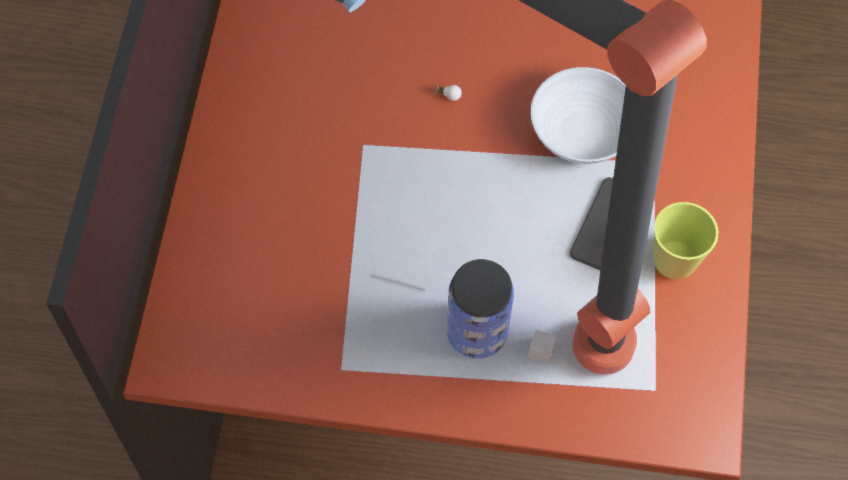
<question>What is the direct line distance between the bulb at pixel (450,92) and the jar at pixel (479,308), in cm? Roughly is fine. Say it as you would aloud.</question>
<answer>forty-four centimetres</answer>
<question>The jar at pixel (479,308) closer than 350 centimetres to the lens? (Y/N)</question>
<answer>Y</answer>
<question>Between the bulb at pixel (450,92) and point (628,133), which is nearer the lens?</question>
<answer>point (628,133)</answer>
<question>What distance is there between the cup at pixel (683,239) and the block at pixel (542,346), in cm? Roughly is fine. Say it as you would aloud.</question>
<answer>twenty-seven centimetres</answer>
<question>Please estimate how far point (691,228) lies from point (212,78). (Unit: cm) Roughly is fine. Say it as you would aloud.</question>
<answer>seventy-six centimetres</answer>
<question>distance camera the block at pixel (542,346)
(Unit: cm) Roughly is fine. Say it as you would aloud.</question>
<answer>two hundred one centimetres</answer>
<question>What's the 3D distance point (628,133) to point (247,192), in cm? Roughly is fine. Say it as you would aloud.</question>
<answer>seventy-seven centimetres</answer>
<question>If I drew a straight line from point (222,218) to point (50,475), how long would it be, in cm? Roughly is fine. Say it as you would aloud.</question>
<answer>ninety-seven centimetres</answer>
